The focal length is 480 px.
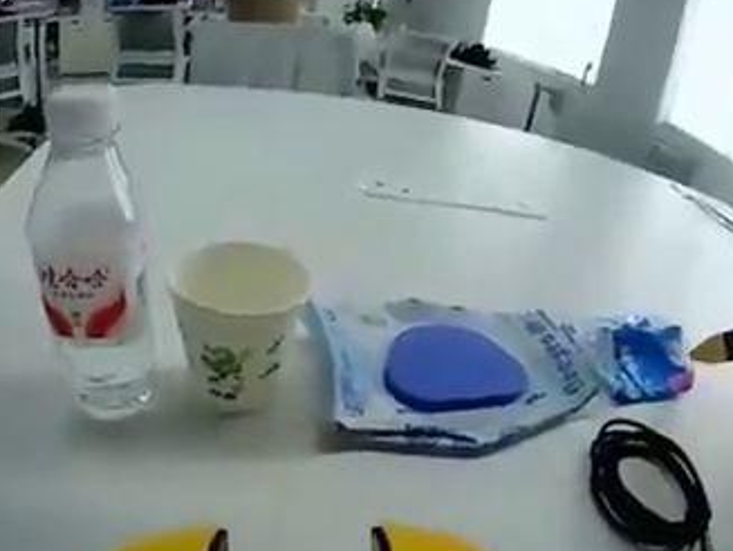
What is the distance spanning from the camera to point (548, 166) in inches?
38.23

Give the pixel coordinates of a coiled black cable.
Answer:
(651, 484)

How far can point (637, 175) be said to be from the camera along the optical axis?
1.313 metres

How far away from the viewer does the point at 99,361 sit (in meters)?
0.206

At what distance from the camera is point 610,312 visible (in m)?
0.476

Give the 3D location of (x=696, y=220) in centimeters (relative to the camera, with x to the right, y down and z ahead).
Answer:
(91.8, -17.4, 107.4)

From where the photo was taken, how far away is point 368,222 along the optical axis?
1.691 feet

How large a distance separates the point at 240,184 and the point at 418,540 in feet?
1.633

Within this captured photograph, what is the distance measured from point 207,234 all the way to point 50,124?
27.4cm

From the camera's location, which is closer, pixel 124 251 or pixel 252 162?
pixel 124 251

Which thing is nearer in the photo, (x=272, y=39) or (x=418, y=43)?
(x=272, y=39)

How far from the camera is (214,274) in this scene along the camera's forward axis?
25.6 centimetres

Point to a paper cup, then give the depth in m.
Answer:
(238, 323), 0.217 m

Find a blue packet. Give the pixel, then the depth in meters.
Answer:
[642, 355], 0.384 meters

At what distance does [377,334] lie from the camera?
330 mm

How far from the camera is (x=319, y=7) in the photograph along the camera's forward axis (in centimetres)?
485.5

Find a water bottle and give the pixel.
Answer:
(88, 272)

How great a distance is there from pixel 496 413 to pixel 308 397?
0.418ft

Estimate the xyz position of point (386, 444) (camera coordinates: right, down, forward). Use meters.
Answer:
(0.013, 0.099, 0.266)

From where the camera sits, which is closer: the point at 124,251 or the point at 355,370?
the point at 124,251

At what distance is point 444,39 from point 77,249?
3.494 m
